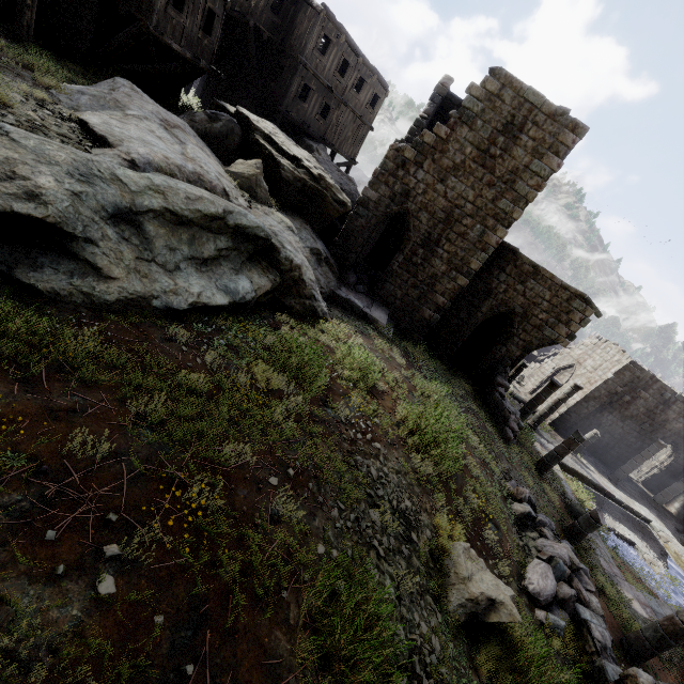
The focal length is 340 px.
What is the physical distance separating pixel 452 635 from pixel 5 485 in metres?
6.00

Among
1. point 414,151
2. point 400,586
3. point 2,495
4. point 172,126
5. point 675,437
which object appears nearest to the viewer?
point 2,495

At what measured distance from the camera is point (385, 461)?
6.71 meters

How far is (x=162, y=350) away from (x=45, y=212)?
7.97 feet

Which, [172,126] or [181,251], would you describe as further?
[172,126]

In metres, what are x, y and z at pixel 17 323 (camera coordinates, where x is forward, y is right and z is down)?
(4.18, -3.96, -0.23)

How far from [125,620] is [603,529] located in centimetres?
2083

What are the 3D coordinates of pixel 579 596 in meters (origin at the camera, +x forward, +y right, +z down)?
(8.65, 6.01, 6.45)

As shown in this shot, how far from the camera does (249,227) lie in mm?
8531

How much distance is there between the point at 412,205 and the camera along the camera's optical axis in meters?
14.6

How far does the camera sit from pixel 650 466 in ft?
84.9

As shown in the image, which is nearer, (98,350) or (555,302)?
(98,350)

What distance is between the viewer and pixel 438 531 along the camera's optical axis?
21.1 feet

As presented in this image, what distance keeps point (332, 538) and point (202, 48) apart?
20.6 m

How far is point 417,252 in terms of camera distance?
598 inches

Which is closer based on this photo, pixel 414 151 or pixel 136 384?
pixel 136 384

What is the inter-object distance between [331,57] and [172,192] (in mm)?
21565

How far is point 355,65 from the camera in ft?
77.2

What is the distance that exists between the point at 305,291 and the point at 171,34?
12567 millimetres

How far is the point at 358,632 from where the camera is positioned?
3.39m

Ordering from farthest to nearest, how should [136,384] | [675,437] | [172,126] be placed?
1. [675,437]
2. [172,126]
3. [136,384]

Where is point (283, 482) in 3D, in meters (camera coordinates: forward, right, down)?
(4.64, -0.79, 1.91)

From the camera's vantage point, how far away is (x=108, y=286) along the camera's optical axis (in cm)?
563
